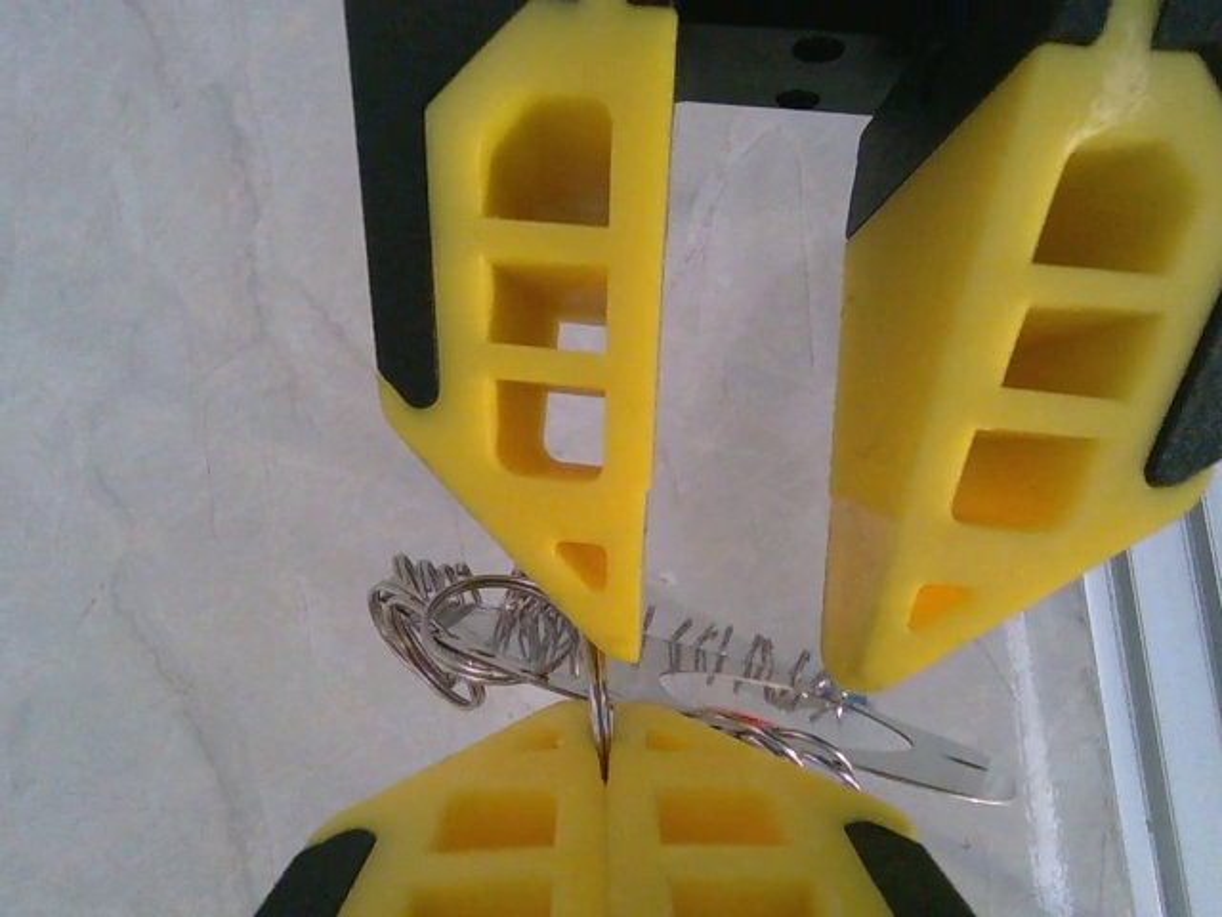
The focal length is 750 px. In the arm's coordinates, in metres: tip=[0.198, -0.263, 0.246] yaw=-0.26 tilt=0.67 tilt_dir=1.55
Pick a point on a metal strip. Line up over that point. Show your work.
Metal strip: at (764, 673)
Going straight down, the gripper lands at: (704, 648)
Gap right in the image ≈ 0.023 m
Gap up in the image ≈ -0.010 m
Image right, in the arm's axes = (cos(yaw), sin(yaw)) = (cos(-0.26), sin(-0.26)) = (0.966, -0.257)
Image up, in the arm's axes = (-sin(yaw), cos(yaw)) = (0.257, 0.966)
Move = gap right × image right + gap up × image up = 0.023 × (0.966, -0.257) + (-0.010) × (0.257, 0.966) = (0.020, -0.016) m
Goal = tip + move = (0.198, -0.263) + (0.020, -0.016) = (0.218, -0.279) m
Distance to move = √(0.020² + (-0.016)²) = 0.026 m
Already lined up (within 0.02 m)? 0.026 ≥ 0.02, so no
